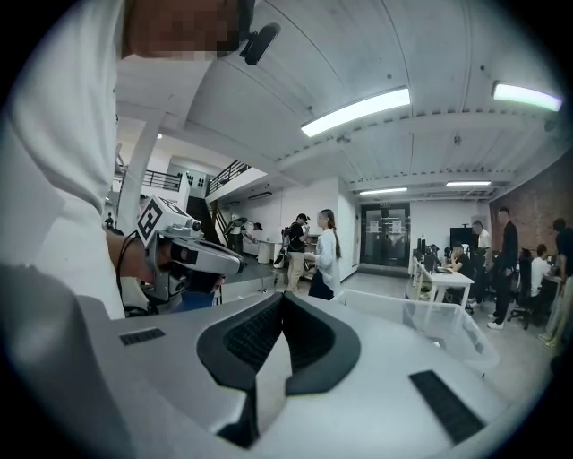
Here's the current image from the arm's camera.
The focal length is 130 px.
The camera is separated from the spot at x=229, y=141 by 2.12 m.
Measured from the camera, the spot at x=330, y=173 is 3.39 m away.
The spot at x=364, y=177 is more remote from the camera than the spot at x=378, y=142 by 1.49 m.
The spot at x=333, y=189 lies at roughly 3.16 m from the camera.
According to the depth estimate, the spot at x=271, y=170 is 2.88 m from the camera.
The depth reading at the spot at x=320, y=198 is 3.35 m.
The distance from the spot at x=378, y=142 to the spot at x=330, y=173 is 1.52 m.
